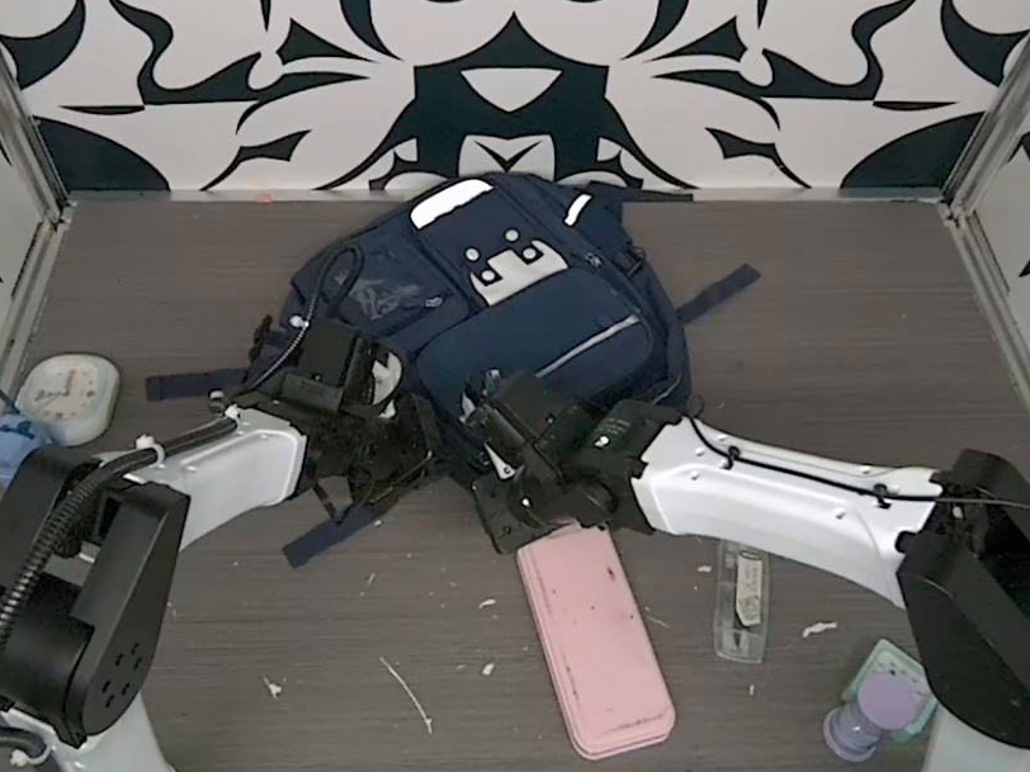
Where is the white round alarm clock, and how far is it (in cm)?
(76, 396), 101.1 cm
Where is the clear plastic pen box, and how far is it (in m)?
(742, 574), 0.906 m
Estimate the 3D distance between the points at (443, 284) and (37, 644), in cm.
67.6
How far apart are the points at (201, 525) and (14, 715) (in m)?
0.137
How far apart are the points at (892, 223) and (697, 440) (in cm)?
78.6
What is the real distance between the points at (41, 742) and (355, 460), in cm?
33.6
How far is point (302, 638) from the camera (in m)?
0.884
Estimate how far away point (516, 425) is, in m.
0.698
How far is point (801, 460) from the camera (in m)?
0.569
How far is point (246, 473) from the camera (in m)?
0.632
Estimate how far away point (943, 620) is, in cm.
47.5
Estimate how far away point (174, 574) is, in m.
0.518
